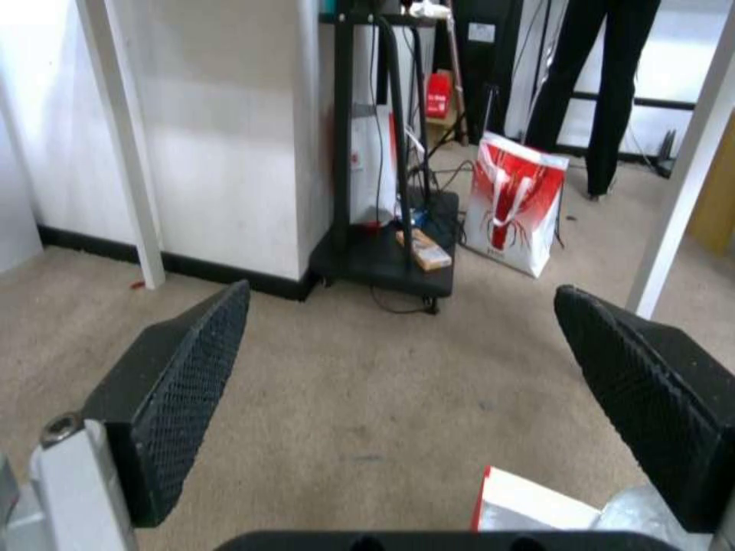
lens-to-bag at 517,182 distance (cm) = 119.6
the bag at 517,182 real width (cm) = 28.5
